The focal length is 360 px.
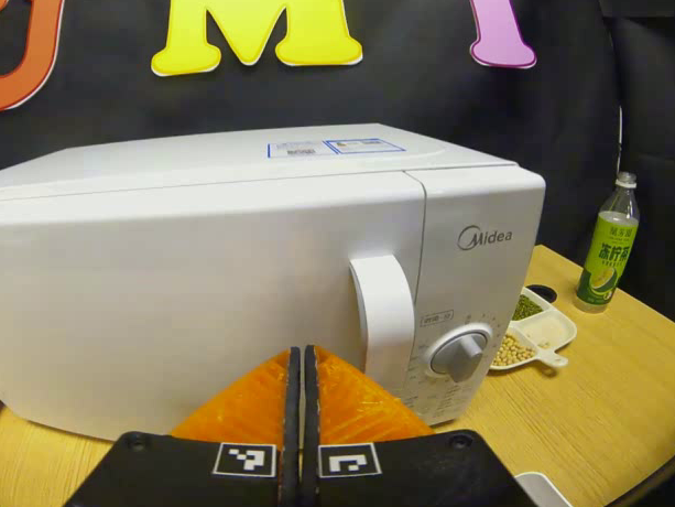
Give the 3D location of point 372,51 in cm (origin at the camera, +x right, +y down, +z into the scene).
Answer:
(6.8, -38.9, 51.0)

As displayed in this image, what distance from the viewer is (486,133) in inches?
23.51

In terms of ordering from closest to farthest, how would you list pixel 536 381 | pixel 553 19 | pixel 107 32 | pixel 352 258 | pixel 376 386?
pixel 376 386 → pixel 352 258 → pixel 536 381 → pixel 107 32 → pixel 553 19

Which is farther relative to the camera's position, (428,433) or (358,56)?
(358,56)

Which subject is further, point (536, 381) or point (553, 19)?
point (553, 19)

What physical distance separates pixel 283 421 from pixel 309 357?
47mm

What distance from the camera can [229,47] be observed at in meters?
0.452

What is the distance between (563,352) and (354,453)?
0.392m

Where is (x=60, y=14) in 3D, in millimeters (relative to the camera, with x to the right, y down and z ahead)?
(-462, -427, 309)

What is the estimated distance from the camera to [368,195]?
0.137m

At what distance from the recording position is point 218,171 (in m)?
0.153

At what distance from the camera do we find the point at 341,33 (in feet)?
1.600

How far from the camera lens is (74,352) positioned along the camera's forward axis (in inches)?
5.67

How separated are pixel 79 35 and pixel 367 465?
674mm

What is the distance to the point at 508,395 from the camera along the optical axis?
30.7 centimetres

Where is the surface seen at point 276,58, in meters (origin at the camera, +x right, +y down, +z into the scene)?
(-0.095, -0.354, 0.481)

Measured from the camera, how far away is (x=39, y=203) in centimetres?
11.6

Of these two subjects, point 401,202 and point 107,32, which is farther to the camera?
point 107,32

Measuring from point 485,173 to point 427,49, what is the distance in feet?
1.729

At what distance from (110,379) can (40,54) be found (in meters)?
0.594

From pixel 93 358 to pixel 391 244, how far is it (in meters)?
0.168

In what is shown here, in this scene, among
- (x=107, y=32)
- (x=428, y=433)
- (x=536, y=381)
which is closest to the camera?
(x=428, y=433)

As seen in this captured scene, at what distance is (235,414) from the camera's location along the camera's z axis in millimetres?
98
